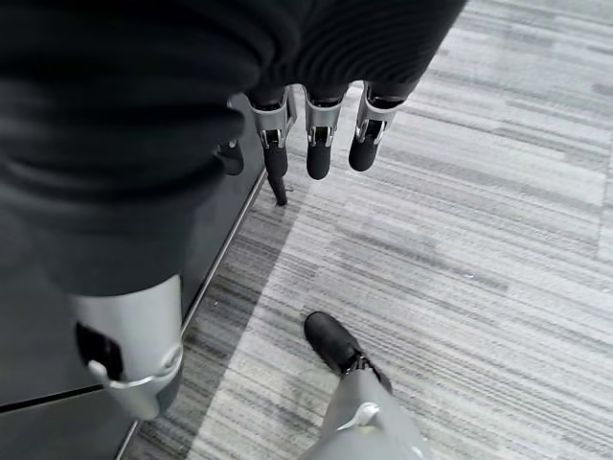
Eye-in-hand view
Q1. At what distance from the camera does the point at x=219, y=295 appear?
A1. 62.1 centimetres

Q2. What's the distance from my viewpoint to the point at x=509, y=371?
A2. 51.4 centimetres

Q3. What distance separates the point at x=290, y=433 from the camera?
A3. 52.7 centimetres

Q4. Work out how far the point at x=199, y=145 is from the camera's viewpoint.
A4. 6.1 centimetres

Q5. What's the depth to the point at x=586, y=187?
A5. 59.8 centimetres

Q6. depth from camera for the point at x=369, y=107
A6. 13.2 centimetres

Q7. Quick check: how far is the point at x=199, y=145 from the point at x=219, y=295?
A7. 58.9 centimetres

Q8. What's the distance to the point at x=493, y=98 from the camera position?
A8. 69.5 centimetres

